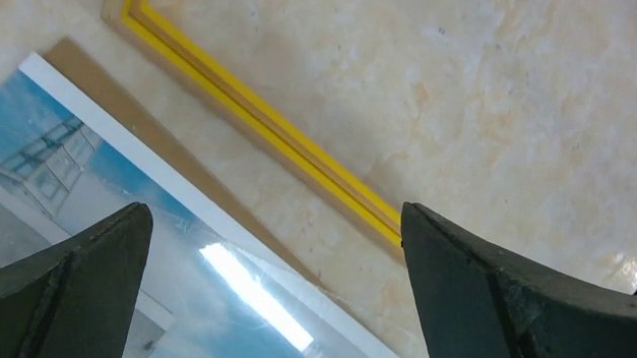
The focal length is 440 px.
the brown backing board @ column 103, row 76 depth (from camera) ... 29.5 cm.
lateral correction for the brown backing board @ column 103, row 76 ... Left.
